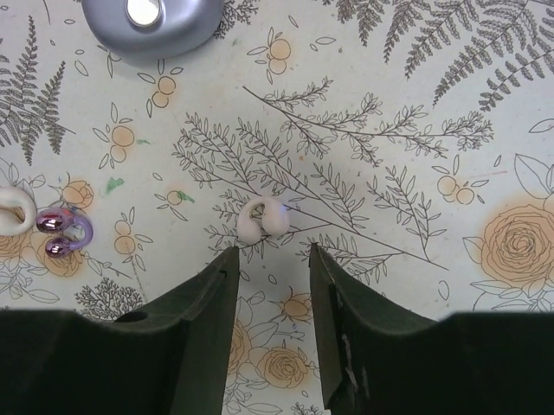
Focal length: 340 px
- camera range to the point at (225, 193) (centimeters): 18
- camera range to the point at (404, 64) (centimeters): 16
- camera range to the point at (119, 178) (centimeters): 19
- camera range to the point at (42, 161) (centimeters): 19
